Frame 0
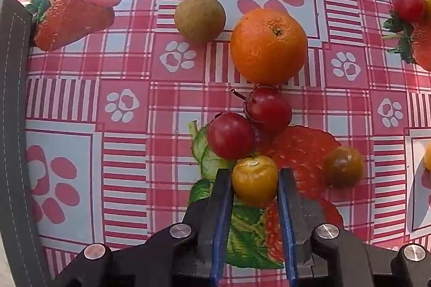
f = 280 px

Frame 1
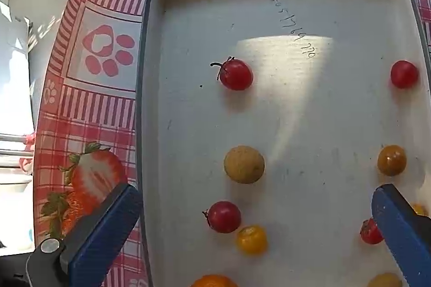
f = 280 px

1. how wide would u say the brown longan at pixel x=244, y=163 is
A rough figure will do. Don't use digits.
Three centimetres
